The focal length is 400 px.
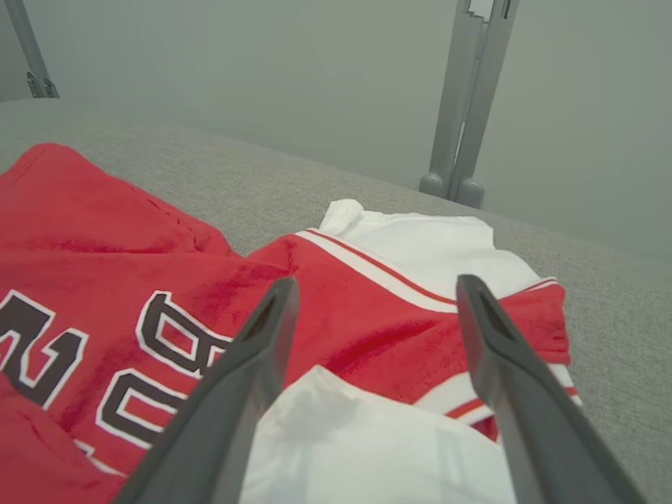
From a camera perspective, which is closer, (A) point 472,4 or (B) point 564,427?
(B) point 564,427

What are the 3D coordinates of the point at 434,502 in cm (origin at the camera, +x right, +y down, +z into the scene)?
(3.1, 7.8, 12.1)

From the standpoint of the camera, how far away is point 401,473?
0.13 m

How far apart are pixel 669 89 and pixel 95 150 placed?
0.63 meters

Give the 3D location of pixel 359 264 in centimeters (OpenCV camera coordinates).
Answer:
(1.3, 0.7, 22.0)

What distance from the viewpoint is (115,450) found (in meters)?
0.15

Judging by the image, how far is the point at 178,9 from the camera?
0.72 m

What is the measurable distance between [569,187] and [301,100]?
458 mm

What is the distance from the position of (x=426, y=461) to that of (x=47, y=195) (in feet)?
0.92

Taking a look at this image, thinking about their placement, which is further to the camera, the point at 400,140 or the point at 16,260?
the point at 400,140

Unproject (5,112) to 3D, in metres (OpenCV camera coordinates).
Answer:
(-0.375, -0.158, 0.466)

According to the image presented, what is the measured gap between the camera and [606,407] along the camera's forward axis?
0.18 meters

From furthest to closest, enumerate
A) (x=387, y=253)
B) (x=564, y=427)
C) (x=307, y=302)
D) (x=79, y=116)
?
1. (x=79, y=116)
2. (x=387, y=253)
3. (x=307, y=302)
4. (x=564, y=427)

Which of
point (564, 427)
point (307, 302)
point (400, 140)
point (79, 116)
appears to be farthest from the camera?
point (400, 140)

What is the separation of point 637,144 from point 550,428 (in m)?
0.59

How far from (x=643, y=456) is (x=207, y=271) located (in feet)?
0.71

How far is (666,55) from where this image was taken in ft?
1.42

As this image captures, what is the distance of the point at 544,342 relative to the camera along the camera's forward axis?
6.38 inches

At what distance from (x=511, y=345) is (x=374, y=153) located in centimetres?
63.6

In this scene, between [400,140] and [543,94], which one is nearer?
[543,94]

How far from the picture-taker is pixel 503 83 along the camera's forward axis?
0.54 metres

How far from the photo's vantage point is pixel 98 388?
170 millimetres

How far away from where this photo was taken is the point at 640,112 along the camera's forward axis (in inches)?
18.81
